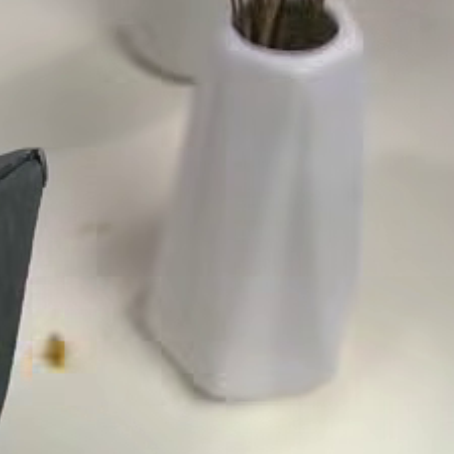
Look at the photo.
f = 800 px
Checking: how far is the taller vase at pixel x=247, y=307 from my camera right now (cm)? Round it. Don't use digits.
twenty-five centimetres
Determine the physical width of the taller vase at pixel x=247, y=307. In cm, please. Round it. Don't use digits.
six centimetres
